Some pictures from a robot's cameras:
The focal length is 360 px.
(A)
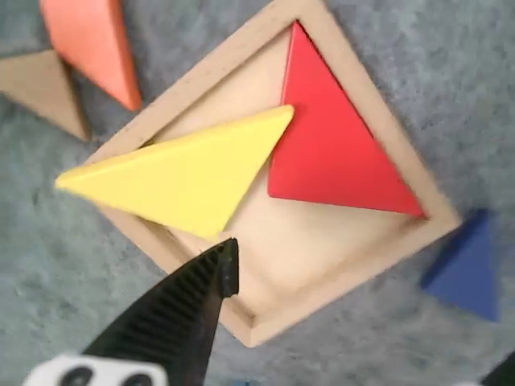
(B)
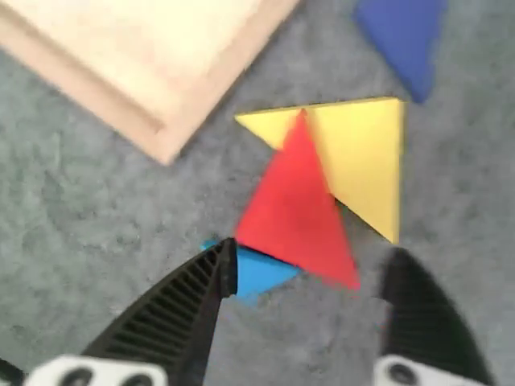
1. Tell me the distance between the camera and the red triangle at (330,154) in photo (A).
0.153 metres
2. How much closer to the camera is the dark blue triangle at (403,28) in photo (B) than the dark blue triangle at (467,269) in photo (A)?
0.027 metres
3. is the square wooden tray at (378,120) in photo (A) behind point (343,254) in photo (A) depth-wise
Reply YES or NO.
NO
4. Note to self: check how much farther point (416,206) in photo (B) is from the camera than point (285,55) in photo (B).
0.029 metres
